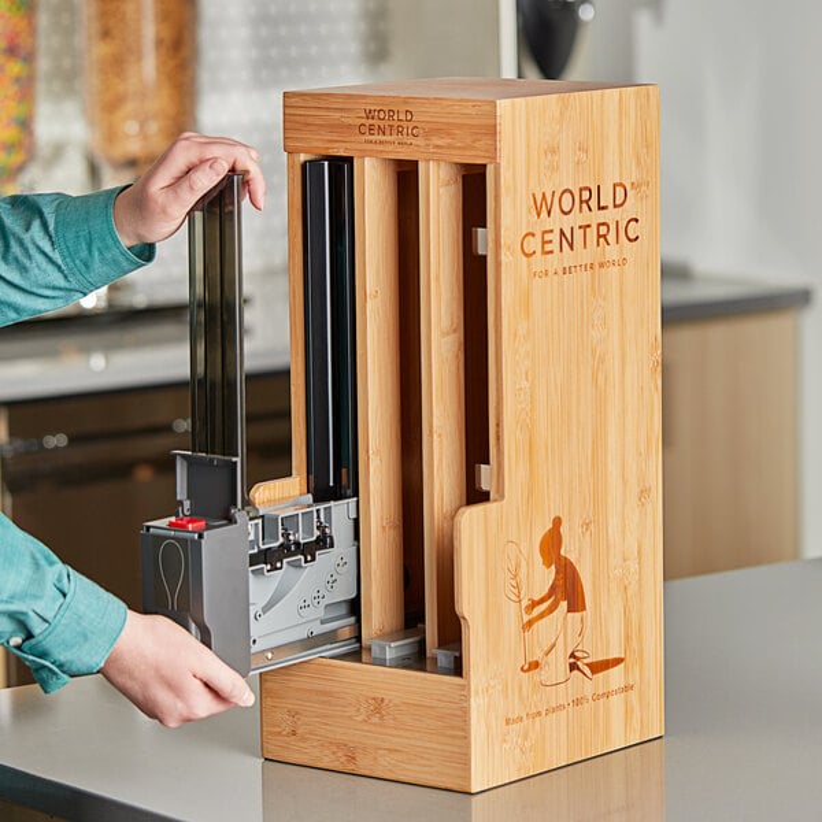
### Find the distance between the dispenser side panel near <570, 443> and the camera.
That's 2.78 meters.

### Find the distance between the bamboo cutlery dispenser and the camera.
That's 2.84 meters.

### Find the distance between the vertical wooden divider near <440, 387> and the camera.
That's 2.74 meters.

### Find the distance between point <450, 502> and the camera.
That's 2.77 meters.

